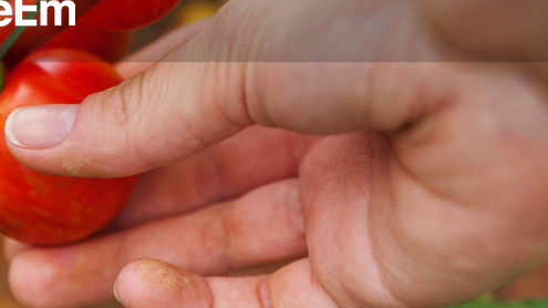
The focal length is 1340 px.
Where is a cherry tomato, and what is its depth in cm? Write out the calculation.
Pixel: (24, 185)
Edge pixels: (33, 244), (49, 50)
Span in pixels = √((49 − 33)² + (244 − 50)²) = 195 px
Actual span ≈ 4.5 cm
Depth = focal length × actual span ÷ span in pixels = 1340 × 4.5 ÷ 195 = 30.9 cm
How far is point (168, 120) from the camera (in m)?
0.281
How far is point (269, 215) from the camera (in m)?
0.336
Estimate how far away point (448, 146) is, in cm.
25.6
